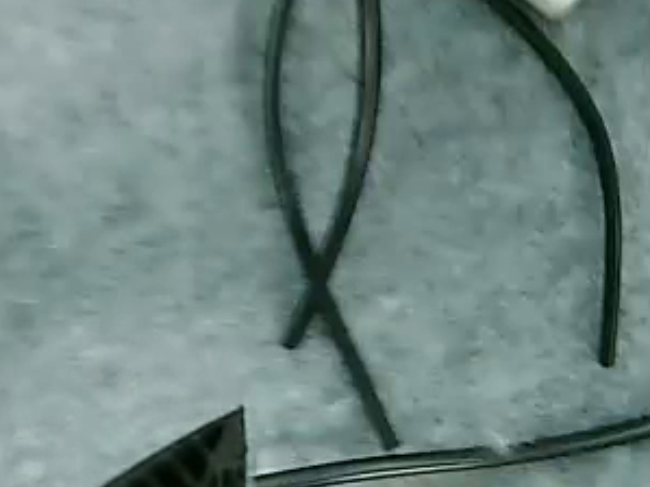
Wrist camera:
The distance between the camera and the spot at pixel (448,322) comes out to 23.1 centimeters.
A string stretched from the spot at pixel (292,192) to the spot at pixel (448,322) would measure 4.8 centimeters.
The spot at pixel (18,77) is at a depth of 23.4 centimeters.
The spot at pixel (292,192) lies at roughly 22.8 centimeters from the camera.
In camera coordinates, the spot at pixel (135,172) has a depth of 23.4 centimeters.
